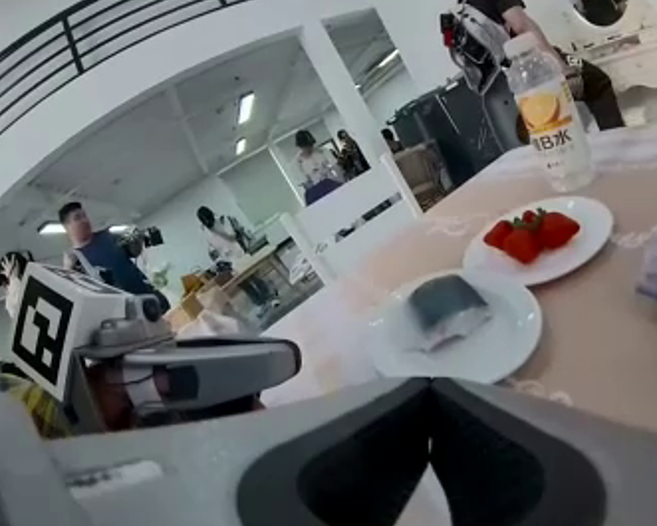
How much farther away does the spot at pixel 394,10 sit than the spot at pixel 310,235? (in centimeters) 159.6
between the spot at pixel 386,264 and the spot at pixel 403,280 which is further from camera spot at pixel 386,264
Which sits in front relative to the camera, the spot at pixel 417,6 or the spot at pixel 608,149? spot at pixel 608,149
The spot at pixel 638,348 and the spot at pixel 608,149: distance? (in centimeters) 36.5
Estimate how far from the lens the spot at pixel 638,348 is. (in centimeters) 10.5
